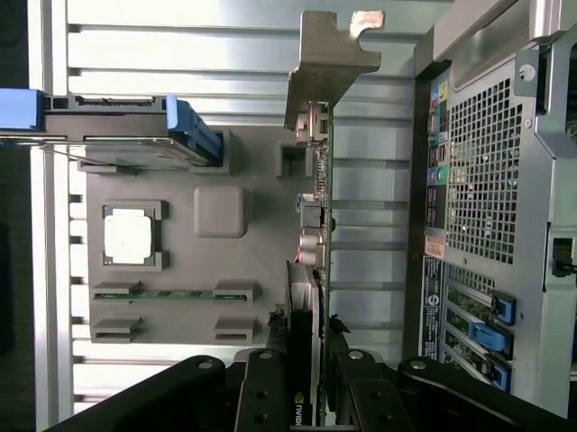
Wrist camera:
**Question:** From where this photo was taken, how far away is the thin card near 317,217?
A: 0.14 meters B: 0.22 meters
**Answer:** A: 0.14 meters

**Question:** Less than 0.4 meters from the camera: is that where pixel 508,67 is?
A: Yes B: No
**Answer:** A: Yes

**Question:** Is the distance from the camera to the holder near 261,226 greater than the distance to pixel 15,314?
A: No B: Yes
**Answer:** A: No

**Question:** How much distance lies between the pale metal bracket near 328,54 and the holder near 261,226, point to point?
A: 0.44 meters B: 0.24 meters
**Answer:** B: 0.24 meters

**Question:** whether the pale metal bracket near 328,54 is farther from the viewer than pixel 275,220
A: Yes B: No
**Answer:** B: No

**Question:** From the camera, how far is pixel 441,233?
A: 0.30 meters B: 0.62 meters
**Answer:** A: 0.30 meters

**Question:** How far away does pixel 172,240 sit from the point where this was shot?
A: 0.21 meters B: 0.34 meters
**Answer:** B: 0.34 meters

